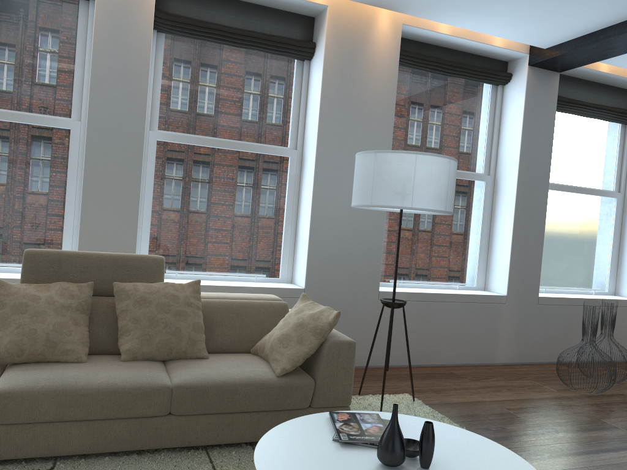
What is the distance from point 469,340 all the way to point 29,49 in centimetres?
443

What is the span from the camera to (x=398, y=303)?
145 inches

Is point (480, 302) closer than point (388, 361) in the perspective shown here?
No

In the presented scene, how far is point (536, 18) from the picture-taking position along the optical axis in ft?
14.2

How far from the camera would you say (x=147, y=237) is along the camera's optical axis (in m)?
4.34

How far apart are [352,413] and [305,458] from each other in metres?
0.47

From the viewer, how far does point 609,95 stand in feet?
19.6

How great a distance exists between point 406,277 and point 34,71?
358cm

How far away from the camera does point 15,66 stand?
3.98 m

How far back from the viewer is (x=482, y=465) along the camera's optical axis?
1.97 m

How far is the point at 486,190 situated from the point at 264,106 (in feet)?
7.92

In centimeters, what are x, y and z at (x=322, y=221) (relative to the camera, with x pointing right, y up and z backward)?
(8, 11, -452)

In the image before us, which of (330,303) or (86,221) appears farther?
(330,303)

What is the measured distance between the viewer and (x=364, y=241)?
15.3ft

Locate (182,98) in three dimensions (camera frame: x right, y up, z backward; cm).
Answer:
(-107, 111, -442)

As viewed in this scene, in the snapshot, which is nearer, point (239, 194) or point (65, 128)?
point (65, 128)

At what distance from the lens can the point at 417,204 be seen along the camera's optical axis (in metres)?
3.42

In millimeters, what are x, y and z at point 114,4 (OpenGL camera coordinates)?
(-1415, 1637, -3856)

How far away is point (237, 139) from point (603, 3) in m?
2.97

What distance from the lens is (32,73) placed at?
4.03 meters

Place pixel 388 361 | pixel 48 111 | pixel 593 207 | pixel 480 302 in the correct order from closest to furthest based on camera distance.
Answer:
pixel 388 361 → pixel 48 111 → pixel 480 302 → pixel 593 207

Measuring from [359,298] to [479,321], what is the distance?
4.27 ft

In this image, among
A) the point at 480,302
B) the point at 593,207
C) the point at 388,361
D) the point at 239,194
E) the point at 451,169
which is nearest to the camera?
the point at 451,169
